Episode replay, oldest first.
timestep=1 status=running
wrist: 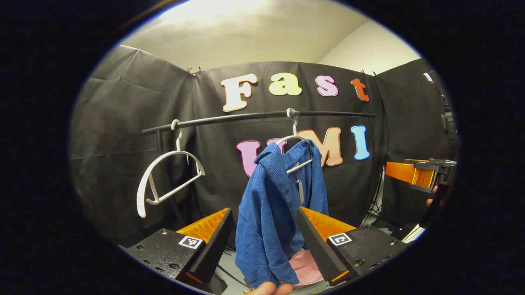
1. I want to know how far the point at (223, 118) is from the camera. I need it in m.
0.299
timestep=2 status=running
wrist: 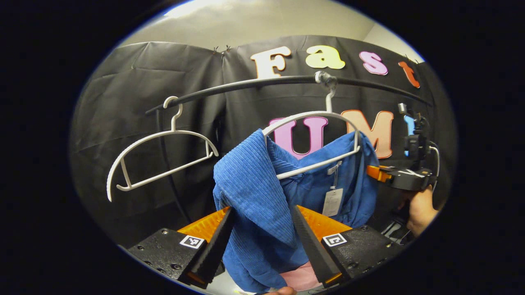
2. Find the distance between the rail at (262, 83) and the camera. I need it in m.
0.197
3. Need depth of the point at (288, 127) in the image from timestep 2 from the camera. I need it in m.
0.643
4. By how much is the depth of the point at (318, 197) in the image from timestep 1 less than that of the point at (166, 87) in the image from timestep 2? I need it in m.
0.077
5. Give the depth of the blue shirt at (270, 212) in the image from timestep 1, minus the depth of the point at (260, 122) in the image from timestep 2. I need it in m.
-0.490
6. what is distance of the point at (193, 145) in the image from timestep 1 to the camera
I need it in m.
0.765
